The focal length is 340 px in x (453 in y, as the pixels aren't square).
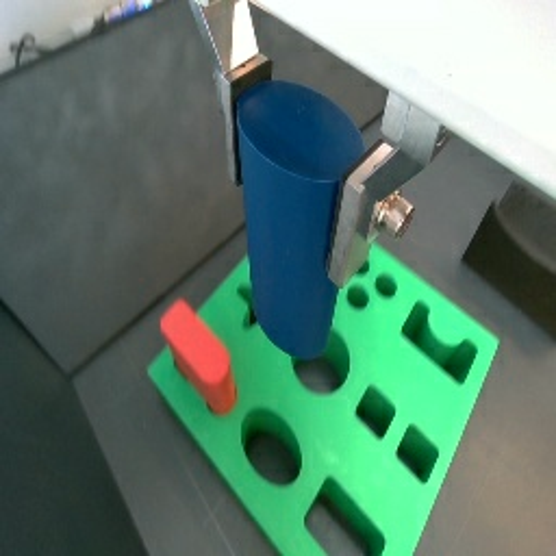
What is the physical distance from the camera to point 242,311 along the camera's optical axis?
33.1cm

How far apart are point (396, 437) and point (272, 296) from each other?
17.3cm

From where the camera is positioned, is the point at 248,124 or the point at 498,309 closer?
the point at 248,124

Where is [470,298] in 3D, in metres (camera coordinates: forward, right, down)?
(0.394, 0.232, 0.016)

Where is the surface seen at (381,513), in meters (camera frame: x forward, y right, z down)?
(0.251, 0.082, 0.130)

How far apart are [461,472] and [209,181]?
1.150 ft

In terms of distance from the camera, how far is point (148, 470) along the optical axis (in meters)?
0.31

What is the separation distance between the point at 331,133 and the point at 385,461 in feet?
0.69

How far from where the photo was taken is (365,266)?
0.36 m

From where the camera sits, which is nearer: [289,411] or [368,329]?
[289,411]

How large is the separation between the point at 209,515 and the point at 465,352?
0.26 metres

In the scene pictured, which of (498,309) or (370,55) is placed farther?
(498,309)

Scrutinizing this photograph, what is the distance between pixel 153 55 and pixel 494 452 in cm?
46.2

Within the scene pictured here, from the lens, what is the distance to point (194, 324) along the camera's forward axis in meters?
0.27

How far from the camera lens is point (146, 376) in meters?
0.35

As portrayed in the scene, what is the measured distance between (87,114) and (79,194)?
62 mm

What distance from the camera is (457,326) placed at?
1.050 feet

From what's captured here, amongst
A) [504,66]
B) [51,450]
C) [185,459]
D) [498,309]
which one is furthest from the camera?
[498,309]

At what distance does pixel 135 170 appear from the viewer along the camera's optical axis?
1.214 ft

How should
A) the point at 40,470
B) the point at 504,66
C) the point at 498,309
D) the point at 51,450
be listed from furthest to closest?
the point at 498,309 → the point at 51,450 → the point at 40,470 → the point at 504,66

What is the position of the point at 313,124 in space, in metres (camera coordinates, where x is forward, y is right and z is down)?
(0.136, 0.017, -0.047)

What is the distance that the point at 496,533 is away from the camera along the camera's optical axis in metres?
0.29

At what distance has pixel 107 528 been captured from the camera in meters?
0.26
